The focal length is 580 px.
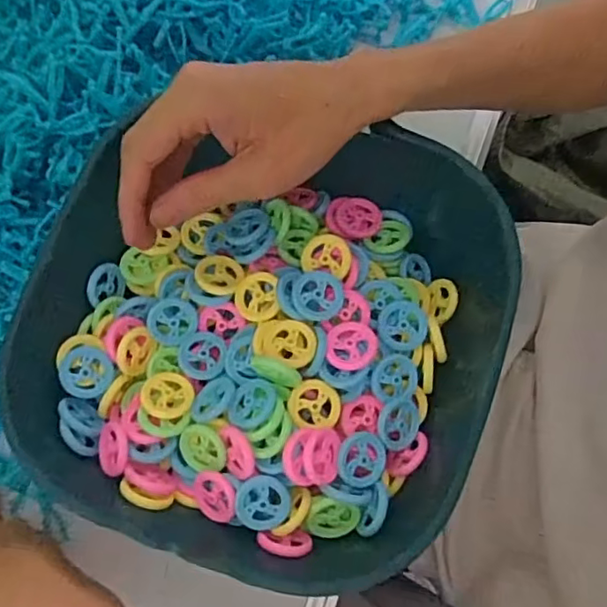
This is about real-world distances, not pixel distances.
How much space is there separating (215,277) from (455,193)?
17.0 centimetres

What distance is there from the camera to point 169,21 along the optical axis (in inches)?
16.11

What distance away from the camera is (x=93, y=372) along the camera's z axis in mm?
335

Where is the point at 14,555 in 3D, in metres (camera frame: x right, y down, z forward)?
(-0.150, 0.131, 0.300)

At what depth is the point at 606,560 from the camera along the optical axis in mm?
327

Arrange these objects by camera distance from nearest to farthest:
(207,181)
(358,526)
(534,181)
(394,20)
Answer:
(207,181)
(358,526)
(394,20)
(534,181)

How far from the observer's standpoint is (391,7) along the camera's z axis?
1.448 feet

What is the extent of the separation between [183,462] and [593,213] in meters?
0.57

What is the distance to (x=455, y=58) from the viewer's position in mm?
296

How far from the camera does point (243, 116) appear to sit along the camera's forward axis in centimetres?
26.4

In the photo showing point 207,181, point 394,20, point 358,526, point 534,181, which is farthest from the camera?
point 534,181

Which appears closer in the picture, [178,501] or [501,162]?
[178,501]

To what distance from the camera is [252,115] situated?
0.26 meters

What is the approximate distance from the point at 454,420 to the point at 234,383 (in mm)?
130

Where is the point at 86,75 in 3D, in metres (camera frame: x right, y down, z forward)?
(-0.147, -0.154, 0.392)

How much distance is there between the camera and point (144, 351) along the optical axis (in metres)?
0.35

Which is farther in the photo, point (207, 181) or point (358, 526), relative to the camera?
point (358, 526)

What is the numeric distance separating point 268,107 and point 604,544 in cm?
30.6

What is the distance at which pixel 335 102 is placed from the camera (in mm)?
274

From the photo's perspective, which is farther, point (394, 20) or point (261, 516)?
point (394, 20)

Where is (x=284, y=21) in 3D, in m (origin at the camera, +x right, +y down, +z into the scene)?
(-0.013, -0.200, 0.411)

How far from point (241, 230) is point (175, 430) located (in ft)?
0.42

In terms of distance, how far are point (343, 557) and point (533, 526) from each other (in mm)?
159
